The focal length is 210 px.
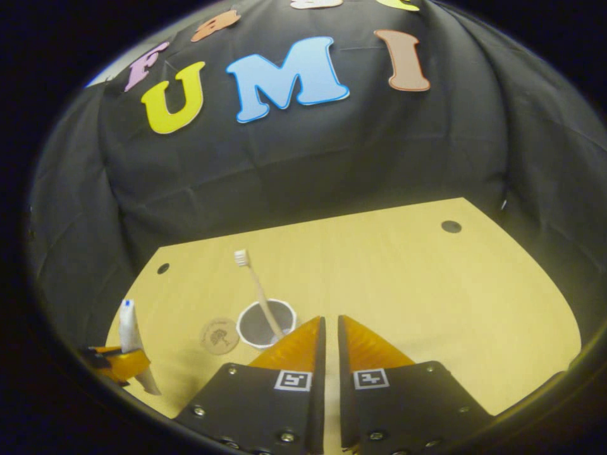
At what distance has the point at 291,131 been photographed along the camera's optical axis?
0.55 m

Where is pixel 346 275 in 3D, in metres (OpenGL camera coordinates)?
(0.083, -0.107, -0.376)

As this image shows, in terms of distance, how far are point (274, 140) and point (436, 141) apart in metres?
0.53

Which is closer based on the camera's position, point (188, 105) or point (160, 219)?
point (188, 105)

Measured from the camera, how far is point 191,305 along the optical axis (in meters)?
0.38

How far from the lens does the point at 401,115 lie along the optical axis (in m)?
0.48

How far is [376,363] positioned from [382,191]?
0.63m

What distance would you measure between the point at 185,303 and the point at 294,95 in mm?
685

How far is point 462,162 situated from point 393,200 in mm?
311

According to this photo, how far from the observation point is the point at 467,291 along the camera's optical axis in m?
0.25

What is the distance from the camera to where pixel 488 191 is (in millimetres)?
495

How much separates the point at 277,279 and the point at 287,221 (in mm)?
354

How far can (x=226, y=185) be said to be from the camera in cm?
67.9

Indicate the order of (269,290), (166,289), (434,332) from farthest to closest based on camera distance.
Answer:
(166,289) → (269,290) → (434,332)

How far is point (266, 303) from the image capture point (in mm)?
232

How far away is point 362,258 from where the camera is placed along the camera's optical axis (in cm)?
40.6

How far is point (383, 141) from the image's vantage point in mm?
536

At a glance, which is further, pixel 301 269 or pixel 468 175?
pixel 468 175

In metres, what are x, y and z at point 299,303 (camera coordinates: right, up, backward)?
(-0.011, -0.156, -0.343)

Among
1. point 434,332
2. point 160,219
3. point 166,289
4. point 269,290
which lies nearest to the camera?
point 434,332

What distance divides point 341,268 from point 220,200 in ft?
1.79

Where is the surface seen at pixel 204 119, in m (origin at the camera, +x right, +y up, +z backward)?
(-0.356, 0.419, -0.543)

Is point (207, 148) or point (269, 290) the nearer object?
point (269, 290)
